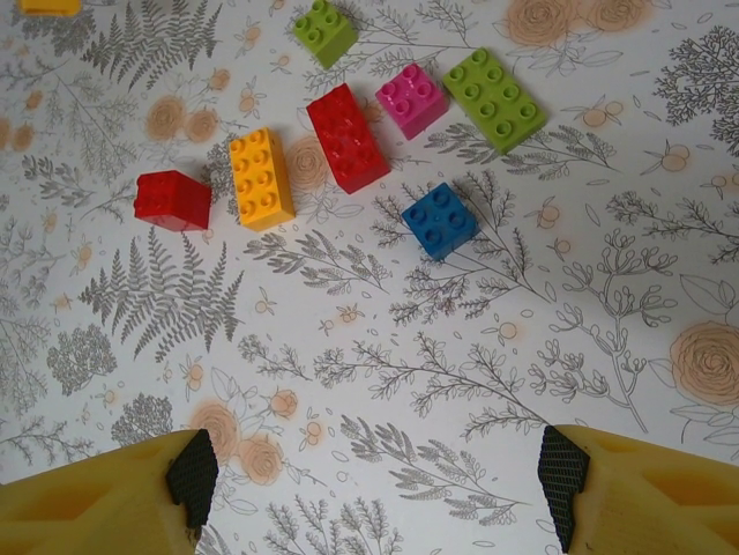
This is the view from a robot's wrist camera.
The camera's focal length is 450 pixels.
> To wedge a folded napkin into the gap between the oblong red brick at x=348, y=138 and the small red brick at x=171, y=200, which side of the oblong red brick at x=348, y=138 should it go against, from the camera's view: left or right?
Left
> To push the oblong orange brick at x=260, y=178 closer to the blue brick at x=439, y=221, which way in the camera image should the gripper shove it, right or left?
Right
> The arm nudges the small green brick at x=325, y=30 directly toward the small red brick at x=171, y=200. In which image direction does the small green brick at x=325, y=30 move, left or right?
Left
